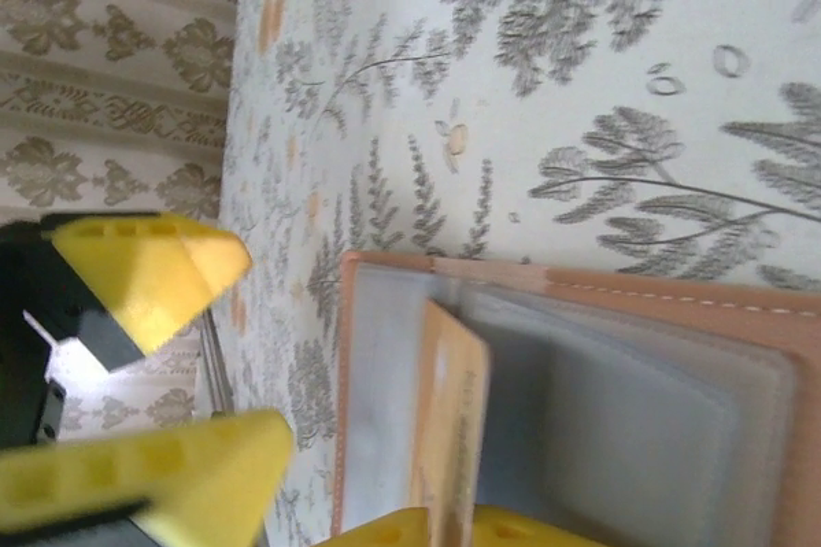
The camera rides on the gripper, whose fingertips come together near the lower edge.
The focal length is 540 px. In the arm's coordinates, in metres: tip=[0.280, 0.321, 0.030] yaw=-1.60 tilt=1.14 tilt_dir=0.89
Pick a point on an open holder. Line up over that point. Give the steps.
Open holder: pixel (658, 439)
Where the gripper would land: (451, 532)
Error right in the picture ≈ 0.030 m
Error up in the picture ≈ 0.017 m
Picture right, in the arm's axes = (cos(yaw), sin(yaw)) = (cos(-1.60), sin(-1.60)) = (-0.029, -1.000)
Picture up, in the arm's axes = (-sin(yaw), cos(yaw)) = (1.000, -0.029)
Move = error right · picture right + error up · picture up = 0.030 · (-0.029, -1.000) + 0.017 · (1.000, -0.029) = (0.016, -0.030) m
Goal = tip + move = (0.280, 0.321) + (0.016, -0.030) = (0.296, 0.291) m
Length of the move = √(0.016² + (-0.030)²) = 0.034 m
Lined up before moving (within 0.02 m)? 0.034 ≥ 0.02, so no
